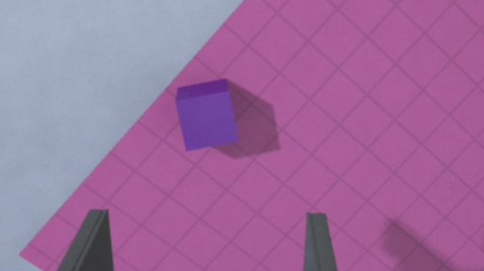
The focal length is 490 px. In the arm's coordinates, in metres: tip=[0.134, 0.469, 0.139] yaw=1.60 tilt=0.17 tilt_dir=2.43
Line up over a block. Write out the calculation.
Block: at (206, 114)
Where the gripper would land: (204, 114)
Error right in the picture ≈ 0.000 m
Error up in the picture ≈ -0.001 m
Picture right, in the arm's axes = (cos(yaw), sin(yaw)) = (cos(1.60), sin(1.60)) = (-0.029, 1.000)
Picture up, in the arm's axes = (-sin(yaw), cos(yaw)) = (-1.000, -0.029)
Move = error right × picture right + error up × picture up = 0.000 × (-0.029, 1.000) + (-0.001) × (-1.000, -0.029) = (0.001, 0.000) m
Goal = tip + move = (0.134, 0.469) + (0.001, 0.000) = (0.135, 0.469) m
Distance to move = √(0.001² + 0.000²) = 0.001 m
Lined up to begin with (within 0.02 m)? 0.001 < 0.02, so yes
